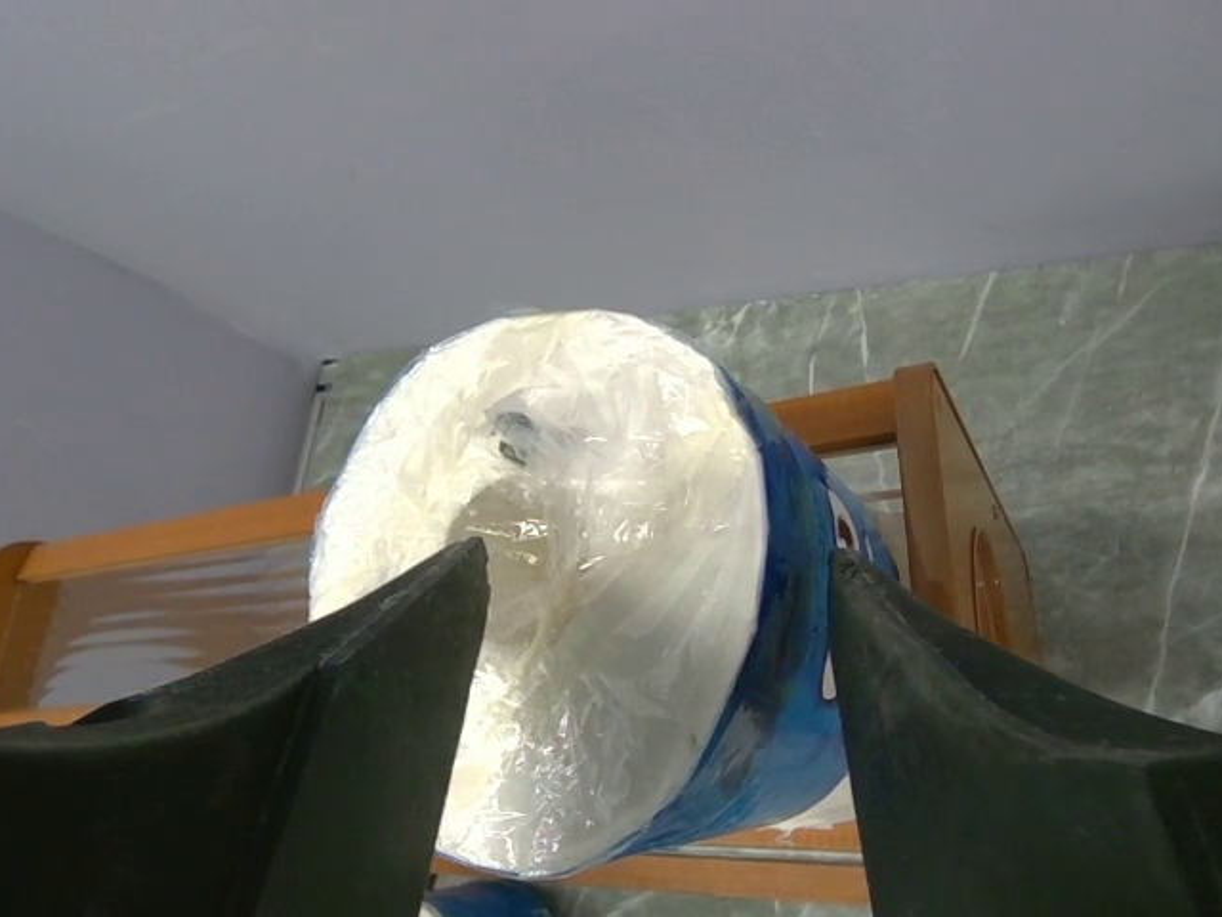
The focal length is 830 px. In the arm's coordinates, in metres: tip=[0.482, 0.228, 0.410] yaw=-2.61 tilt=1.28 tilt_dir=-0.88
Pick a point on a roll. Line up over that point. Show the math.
Roll: at (621, 556)
Spot straight below the gripper: (651, 558)
Gap right in the picture ~ -0.004 m
Gap up in the picture ~ 0.000 m
Picture right, in the arm's axes = (cos(yaw), sin(yaw)) = (cos(-2.61), sin(-2.61)) = (-0.862, -0.507)
Picture up, in the arm's axes = (-sin(yaw), cos(yaw)) = (0.507, -0.862)
Move = gap right * picture right + gap up * picture up = -0.004 * (-0.862, -0.507) + 0.000 * (0.507, -0.862) = (0.003, 0.002) m
Target = tip + move = (0.482, 0.228) + (0.003, 0.002) = (0.485, 0.230) m
Distance to move = sqrt(0.003**2 + 0.002**2) = 0.004 m
Lined up already (within 0.02 m)? 0.004 < 0.02, so yes
